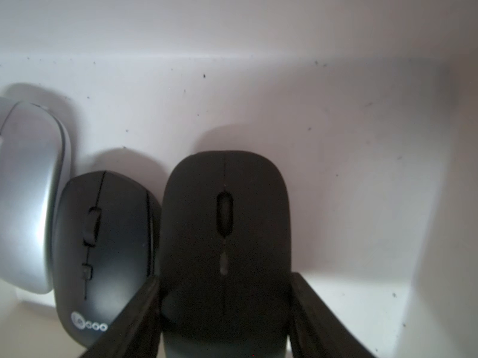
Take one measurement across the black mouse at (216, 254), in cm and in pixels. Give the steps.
Real span ~ 5.5 cm
Edges: (159, 255), (290, 253)
Span in pixels = sqrt((290 - 159)**2 + (255 - 253)**2) = 131 px
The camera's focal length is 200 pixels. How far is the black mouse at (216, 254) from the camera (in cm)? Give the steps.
Depth = focal length * real span / span in pixels = 200 * 5.5 / 131 = 8.4 cm
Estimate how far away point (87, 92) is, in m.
0.109
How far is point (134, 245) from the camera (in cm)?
9.3
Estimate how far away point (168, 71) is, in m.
0.101
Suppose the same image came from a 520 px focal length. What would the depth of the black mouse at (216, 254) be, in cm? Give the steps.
Depth = focal length * real span / span in pixels = 520 * 5.5 / 131 = 21.8 cm
